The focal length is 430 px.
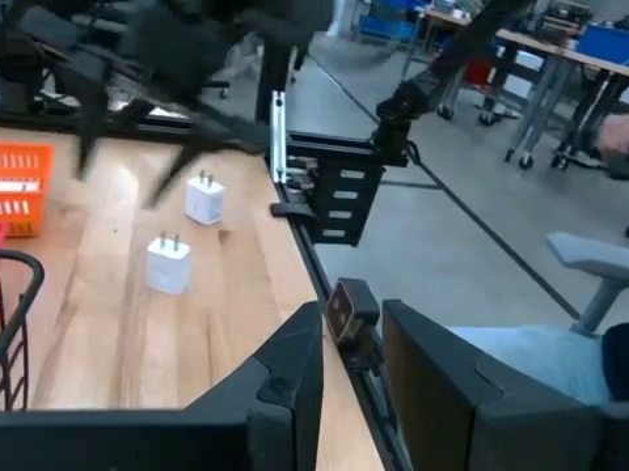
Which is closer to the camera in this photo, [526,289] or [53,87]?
[53,87]

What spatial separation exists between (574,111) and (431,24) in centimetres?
248.7

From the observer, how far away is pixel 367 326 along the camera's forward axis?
365mm

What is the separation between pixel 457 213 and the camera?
2896 mm

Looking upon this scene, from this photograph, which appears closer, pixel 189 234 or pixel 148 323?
pixel 148 323

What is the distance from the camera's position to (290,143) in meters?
0.749

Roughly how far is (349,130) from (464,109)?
2.358m

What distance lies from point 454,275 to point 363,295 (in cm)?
199.2

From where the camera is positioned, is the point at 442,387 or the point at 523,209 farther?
the point at 523,209

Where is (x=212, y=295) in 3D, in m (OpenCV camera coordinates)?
(-0.099, 0.058, 0.413)

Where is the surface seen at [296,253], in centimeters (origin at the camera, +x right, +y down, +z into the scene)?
(-2.1, 2.1, 50.3)

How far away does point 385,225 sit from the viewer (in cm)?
254.6

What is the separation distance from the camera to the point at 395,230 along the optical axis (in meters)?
2.520

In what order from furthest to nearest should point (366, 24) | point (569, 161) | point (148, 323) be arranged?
point (366, 24), point (569, 161), point (148, 323)

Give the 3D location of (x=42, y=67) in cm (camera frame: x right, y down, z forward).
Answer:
(-39.9, -24.7, 61.5)

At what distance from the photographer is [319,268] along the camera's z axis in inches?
19.16

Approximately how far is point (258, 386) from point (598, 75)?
454.0 cm

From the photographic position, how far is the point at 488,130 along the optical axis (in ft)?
16.226

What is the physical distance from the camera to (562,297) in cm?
226.7

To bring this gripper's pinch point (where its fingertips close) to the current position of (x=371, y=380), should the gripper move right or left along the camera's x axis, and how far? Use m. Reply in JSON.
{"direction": "right", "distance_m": 0.041}

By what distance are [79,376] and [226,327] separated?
120mm

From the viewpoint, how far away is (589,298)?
90.98 inches

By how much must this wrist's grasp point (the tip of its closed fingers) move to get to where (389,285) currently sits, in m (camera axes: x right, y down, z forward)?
(0.353, 0.223, 1.936)

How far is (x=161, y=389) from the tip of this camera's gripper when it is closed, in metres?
0.257

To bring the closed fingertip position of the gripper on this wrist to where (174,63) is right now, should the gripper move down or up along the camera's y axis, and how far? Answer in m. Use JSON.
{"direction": "up", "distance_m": 0.125}

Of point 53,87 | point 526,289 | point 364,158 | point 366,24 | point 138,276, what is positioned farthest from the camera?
point 366,24

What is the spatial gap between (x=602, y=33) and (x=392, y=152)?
3555mm
